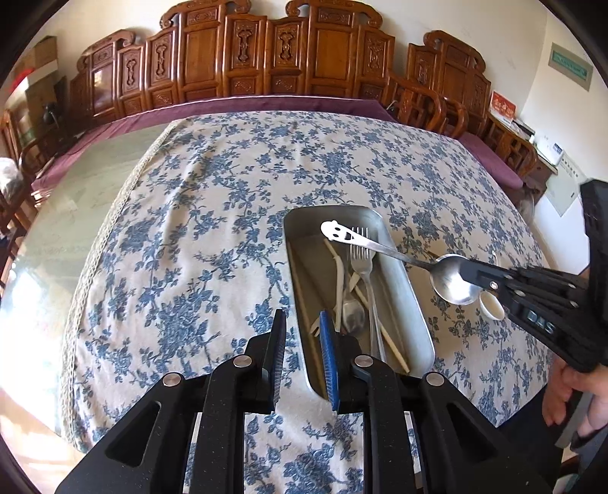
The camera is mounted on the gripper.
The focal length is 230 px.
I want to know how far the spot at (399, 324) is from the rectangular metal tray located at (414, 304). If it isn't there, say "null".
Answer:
43 mm.
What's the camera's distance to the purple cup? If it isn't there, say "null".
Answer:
null
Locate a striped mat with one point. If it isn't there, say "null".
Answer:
null
